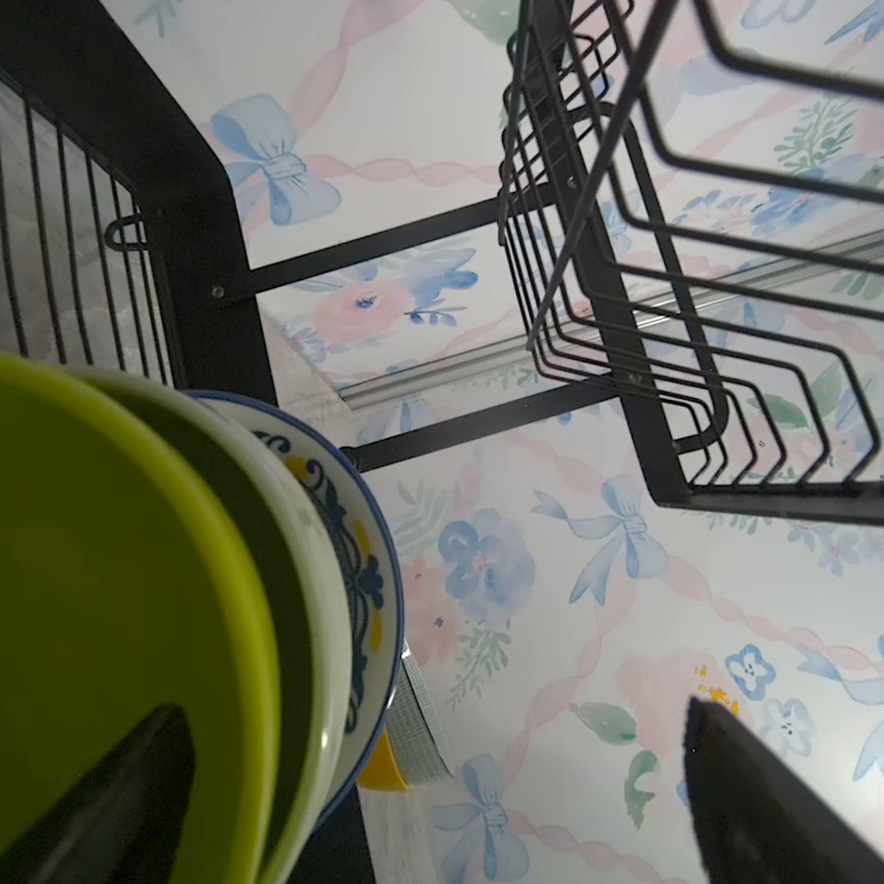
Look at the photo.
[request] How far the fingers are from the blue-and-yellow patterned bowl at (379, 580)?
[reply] Looks like 0.07m.
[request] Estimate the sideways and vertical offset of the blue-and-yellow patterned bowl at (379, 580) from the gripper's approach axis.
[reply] The gripper should go 0.02m left and 0.03m down.
